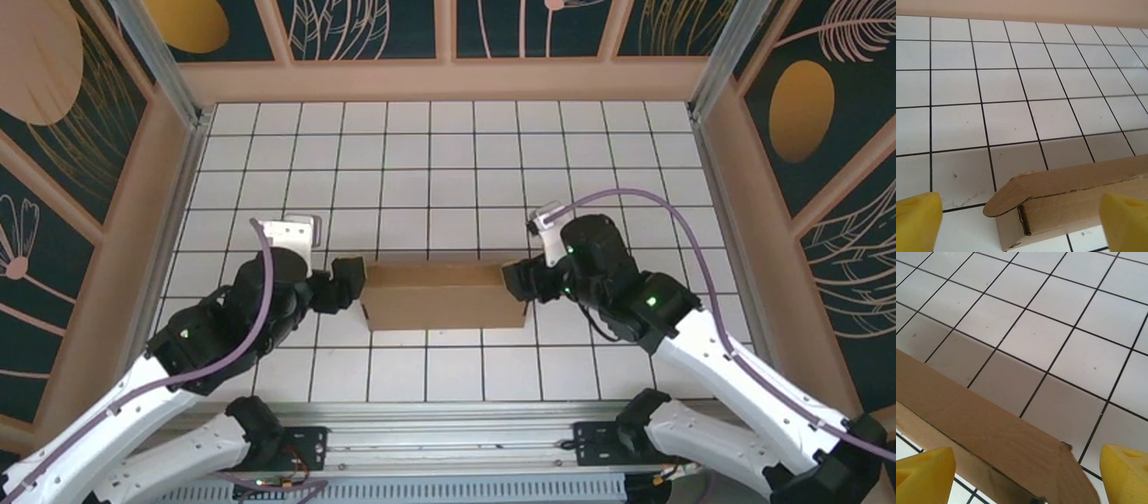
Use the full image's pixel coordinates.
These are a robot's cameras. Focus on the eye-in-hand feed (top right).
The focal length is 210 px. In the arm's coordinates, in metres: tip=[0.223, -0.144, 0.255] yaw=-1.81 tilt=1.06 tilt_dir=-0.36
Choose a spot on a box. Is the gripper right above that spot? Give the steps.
Box: at (1087, 181)
Spot straight below the gripper: (983, 243)
Offset right in the picture: about 0.076 m
Offset up in the picture: about 0.038 m
Picture right, in the arm's axes = (cos(yaw), sin(yaw)) = (cos(-1.81), sin(-1.81)) = (-0.237, -0.972)
Picture up, in the arm's axes = (-sin(yaw), cos(yaw)) = (0.972, -0.237)
Move = offset right * picture right + offset up * picture up = 0.076 * (-0.237, -0.972) + 0.038 * (0.972, -0.237) = (0.019, -0.083) m
New position = tip + move = (0.223, -0.144) + (0.019, -0.083) = (0.242, -0.227) m
Length of the move = sqrt(0.019^2 + (-0.083)^2) = 0.085 m
Lined up (within 0.02 m)? 0.085 >= 0.02, so no
